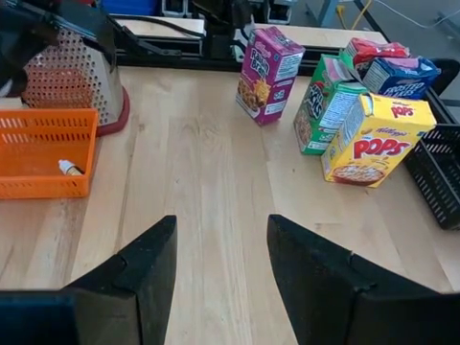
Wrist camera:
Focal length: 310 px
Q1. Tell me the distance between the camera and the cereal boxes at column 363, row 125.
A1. About 0.339 m

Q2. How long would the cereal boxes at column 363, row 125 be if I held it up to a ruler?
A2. About 0.134 m

